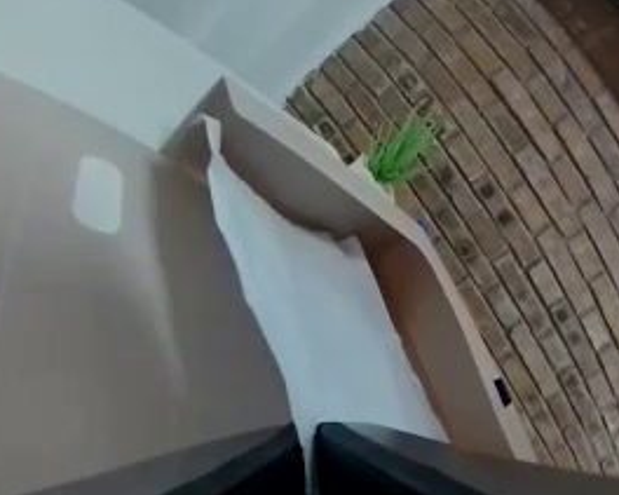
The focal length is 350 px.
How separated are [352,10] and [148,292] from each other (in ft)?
2.708

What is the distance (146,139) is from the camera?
167 millimetres

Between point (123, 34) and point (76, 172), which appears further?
point (123, 34)

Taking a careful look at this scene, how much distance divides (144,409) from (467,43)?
0.894 metres

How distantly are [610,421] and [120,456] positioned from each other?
3.837ft

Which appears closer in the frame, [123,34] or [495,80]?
[123,34]

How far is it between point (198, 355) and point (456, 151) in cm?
79.2

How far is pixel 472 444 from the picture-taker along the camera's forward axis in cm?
19.1

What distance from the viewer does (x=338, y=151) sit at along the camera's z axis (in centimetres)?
86.4

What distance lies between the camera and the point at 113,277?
11.2cm

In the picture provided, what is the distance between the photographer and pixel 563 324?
751 millimetres

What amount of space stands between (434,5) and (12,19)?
851mm

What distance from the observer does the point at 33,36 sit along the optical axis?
137 mm

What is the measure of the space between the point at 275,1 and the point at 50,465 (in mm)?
791

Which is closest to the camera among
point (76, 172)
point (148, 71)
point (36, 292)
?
point (36, 292)

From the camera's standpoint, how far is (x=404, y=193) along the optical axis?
2.726 feet

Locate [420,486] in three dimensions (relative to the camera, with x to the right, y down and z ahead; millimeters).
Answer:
(24, 51, 64)

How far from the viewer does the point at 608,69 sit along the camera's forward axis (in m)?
0.600

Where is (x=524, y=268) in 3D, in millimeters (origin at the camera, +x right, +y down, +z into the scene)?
(508, 49, 764)

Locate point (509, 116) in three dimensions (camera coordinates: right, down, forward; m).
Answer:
(0.448, -0.296, 0.707)

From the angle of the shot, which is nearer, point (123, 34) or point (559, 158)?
point (123, 34)

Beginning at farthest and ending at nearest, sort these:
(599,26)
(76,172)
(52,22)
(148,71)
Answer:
(599,26) → (148,71) → (52,22) → (76,172)

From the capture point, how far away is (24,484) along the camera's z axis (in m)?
0.066
